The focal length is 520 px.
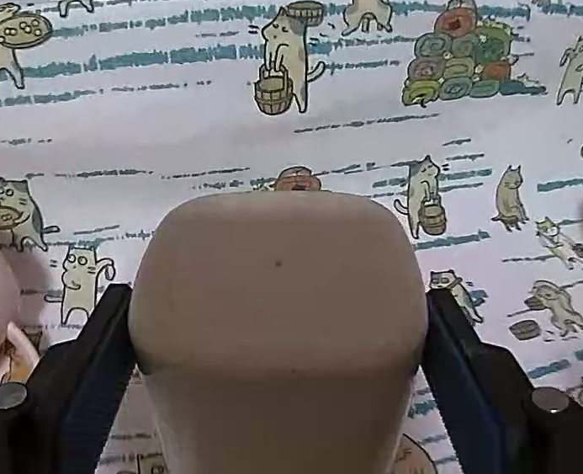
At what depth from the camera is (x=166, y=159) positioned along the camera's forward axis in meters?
0.253

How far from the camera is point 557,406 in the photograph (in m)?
0.078

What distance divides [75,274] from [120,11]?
0.500 ft

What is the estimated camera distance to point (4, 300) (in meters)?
0.213

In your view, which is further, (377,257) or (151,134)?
(151,134)

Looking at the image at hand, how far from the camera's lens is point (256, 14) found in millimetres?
214

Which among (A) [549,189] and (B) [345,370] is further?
(A) [549,189]

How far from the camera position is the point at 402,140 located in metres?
0.289

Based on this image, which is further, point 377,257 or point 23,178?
point 23,178

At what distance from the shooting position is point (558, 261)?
0.303 meters

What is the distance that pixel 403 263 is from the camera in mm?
118

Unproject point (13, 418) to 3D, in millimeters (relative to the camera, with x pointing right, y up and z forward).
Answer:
(-44, -31, 72)

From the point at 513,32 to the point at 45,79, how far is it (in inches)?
9.70

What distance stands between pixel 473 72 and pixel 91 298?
0.811ft

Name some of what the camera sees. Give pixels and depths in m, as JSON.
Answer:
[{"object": "beige square-shouldered matte cup", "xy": [281, 356], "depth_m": 0.100}]

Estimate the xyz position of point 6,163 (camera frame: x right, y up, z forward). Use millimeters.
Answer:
(-143, 33, 229)

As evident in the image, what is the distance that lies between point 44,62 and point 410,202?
22.4cm

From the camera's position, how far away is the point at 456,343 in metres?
0.098
